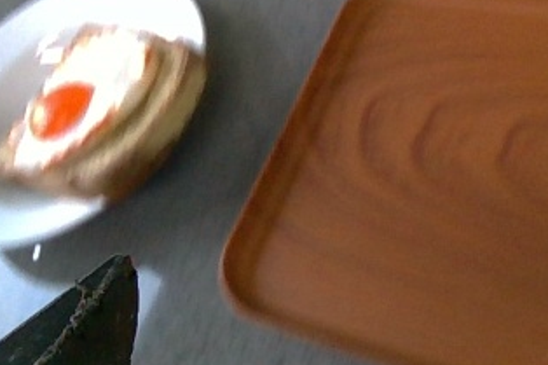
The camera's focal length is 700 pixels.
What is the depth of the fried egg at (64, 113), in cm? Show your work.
True size ≈ 10.0 cm
Edge pixels: (14, 164), (141, 37)
Size in the image = √((141 - 14)² + (164 - 37)²) = 180 px
Depth = focal length · true size / size in the image = 700 · 10.0 / 180 = 38.9 cm
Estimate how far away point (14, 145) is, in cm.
39.4
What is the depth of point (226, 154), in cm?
39.8
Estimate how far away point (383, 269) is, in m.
0.331
